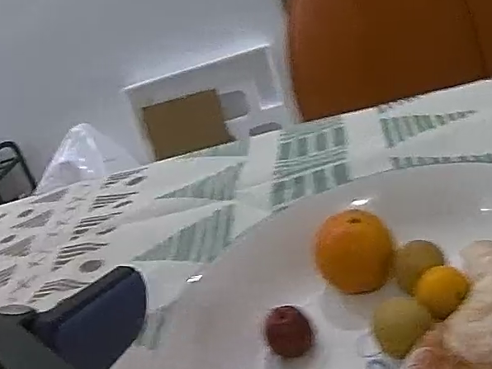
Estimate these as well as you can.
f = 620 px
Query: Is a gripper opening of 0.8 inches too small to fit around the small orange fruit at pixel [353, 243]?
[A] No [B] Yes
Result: B
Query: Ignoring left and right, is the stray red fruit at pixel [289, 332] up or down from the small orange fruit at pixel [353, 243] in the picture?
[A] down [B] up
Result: A
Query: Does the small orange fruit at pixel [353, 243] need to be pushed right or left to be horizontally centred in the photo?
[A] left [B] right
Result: A
